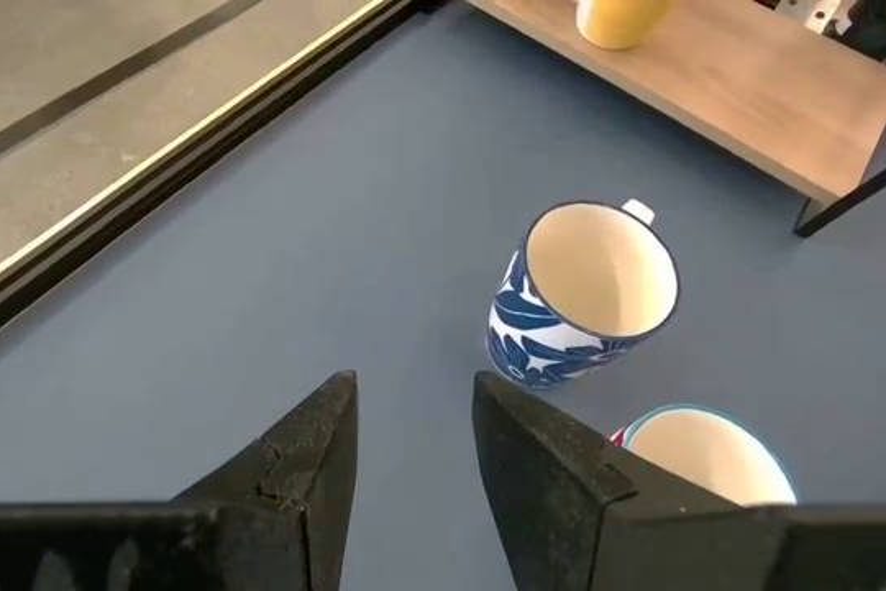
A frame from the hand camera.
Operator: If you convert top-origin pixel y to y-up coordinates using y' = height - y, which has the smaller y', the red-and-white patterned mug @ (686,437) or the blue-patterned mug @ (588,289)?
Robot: The red-and-white patterned mug
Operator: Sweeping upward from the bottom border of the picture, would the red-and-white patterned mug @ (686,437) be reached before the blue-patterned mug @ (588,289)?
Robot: Yes
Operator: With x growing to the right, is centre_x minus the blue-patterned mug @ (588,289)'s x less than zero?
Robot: Yes
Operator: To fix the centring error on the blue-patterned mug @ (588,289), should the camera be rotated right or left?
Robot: Right
